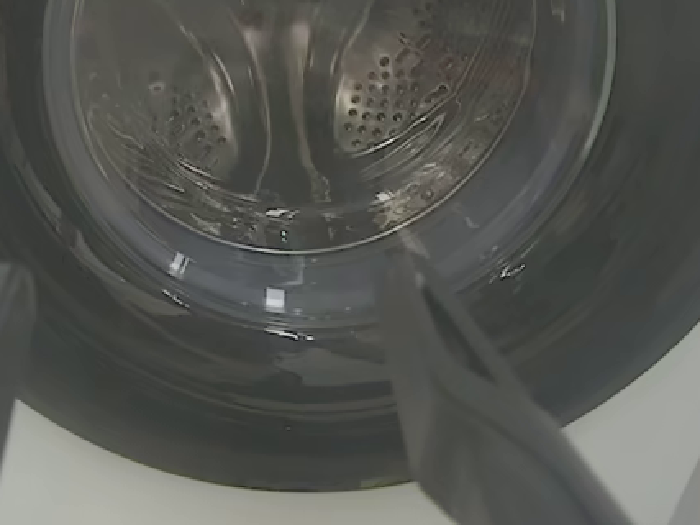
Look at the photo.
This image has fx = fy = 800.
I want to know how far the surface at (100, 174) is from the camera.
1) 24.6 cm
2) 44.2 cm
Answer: 2)
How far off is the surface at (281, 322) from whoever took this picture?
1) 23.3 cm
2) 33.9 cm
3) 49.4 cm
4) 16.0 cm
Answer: 3)
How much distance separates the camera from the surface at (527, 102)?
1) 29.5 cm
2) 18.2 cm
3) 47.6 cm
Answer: 3)
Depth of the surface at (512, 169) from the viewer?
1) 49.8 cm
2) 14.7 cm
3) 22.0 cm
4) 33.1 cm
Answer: 1)
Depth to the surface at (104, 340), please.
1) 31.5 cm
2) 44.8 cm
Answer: 2)
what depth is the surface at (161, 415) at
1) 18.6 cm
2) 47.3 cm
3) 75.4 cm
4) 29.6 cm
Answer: 2)
